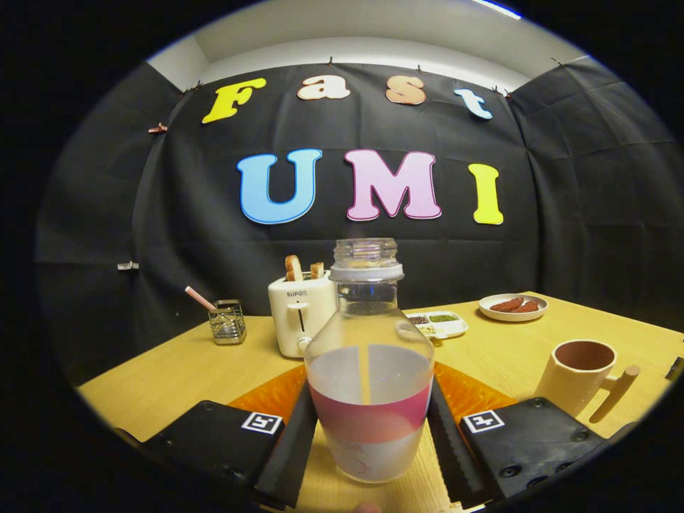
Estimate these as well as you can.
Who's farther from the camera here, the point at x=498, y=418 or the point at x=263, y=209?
The point at x=263, y=209

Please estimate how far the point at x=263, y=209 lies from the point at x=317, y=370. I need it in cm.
73.1 centimetres

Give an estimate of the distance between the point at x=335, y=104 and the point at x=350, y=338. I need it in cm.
100.0 centimetres

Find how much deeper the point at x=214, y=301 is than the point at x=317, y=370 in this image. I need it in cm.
62.9 centimetres

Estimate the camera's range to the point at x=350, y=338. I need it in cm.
9.4 centimetres

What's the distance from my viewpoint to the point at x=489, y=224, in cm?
80.0 centimetres

